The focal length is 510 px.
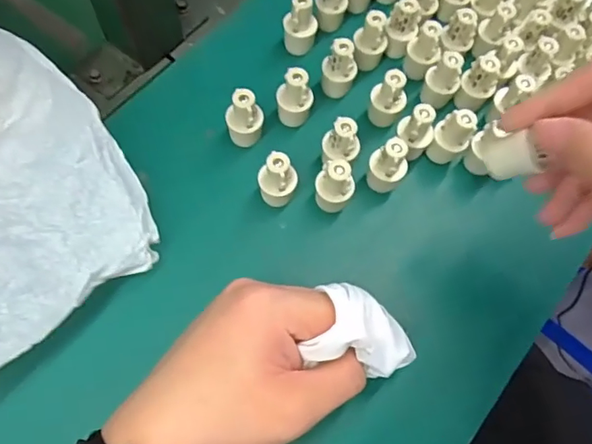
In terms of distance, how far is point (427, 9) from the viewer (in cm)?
37.7

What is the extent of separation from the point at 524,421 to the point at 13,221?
370mm

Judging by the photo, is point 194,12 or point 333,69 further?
point 194,12

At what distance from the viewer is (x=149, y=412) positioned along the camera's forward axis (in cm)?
23.1

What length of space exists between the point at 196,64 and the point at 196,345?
0.220m

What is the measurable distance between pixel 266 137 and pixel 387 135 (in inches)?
3.32

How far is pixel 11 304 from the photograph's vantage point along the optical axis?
266mm

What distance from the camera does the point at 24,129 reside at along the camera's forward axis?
295mm

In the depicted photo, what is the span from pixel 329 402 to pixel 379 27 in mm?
245

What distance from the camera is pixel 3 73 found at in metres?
0.324

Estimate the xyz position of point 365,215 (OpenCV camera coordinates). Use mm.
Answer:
(46, -4, 337)

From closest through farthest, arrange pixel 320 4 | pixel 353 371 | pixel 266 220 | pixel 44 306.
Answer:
1. pixel 353 371
2. pixel 44 306
3. pixel 266 220
4. pixel 320 4

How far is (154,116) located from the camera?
354mm

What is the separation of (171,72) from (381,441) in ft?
0.918

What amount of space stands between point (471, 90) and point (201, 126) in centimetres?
18.9

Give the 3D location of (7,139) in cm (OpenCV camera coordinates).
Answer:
(-16.4, -4.7, 29.1)

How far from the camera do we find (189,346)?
237mm

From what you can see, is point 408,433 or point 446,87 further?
point 446,87

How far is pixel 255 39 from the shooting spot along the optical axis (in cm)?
38.5

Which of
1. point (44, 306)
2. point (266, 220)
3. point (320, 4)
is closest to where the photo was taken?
point (44, 306)

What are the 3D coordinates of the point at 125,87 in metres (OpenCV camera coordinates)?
(-0.119, -0.094, 0.357)

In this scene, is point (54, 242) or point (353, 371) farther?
point (54, 242)

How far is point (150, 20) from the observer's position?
1.181 ft
